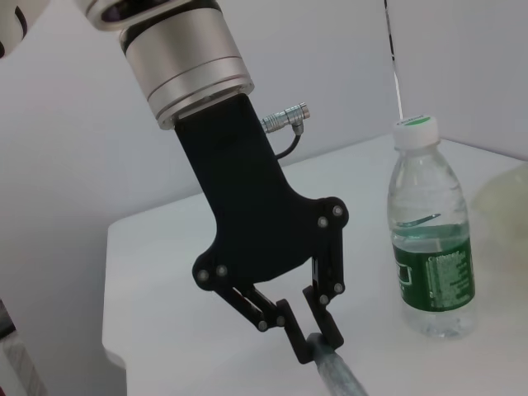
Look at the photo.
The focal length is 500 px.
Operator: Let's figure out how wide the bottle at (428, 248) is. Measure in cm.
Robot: Around 5.7 cm across.
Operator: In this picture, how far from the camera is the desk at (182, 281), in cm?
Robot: It's about 61.0 cm away.
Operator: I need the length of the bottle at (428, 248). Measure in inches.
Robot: 7.1 in, roughly.
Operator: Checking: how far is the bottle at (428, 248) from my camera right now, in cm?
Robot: The camera is 37.9 cm from the bottle at (428, 248).
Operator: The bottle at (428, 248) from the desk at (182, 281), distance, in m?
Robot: 0.329 m
